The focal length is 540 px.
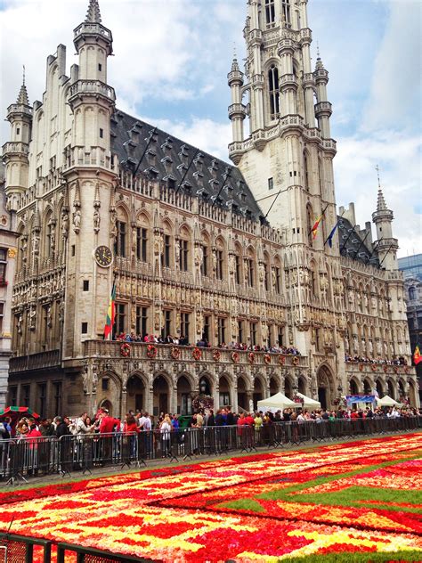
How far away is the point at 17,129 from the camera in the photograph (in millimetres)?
47531

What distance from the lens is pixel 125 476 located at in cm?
1688

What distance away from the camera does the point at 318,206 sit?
59.7 meters

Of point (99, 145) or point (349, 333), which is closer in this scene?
point (99, 145)

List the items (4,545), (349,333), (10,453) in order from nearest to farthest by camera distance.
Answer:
(4,545) < (10,453) < (349,333)

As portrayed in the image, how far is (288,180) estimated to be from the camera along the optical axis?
187 feet

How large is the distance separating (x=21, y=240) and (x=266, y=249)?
2306 cm

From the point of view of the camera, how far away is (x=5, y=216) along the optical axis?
3353cm

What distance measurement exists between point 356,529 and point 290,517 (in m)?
1.35

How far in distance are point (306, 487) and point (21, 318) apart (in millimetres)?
32808

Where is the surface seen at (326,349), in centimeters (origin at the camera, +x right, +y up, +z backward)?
(1168, -690, -5478)

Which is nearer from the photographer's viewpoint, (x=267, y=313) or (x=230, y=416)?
(x=230, y=416)

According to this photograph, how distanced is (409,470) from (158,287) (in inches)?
1080

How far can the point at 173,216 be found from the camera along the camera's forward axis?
1736 inches

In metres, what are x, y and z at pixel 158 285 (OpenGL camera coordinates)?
(-4.00, -0.30, -40.81)

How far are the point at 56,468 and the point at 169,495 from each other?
294 inches

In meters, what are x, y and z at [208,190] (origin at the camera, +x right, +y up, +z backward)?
(-0.22, 8.83, -52.34)

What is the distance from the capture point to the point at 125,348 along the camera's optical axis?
34.7m

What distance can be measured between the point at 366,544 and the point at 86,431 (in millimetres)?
15333

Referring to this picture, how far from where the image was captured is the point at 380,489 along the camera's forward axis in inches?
496

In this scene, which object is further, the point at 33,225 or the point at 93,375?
the point at 33,225

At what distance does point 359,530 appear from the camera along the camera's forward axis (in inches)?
343

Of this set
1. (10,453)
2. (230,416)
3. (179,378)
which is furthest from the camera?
(179,378)
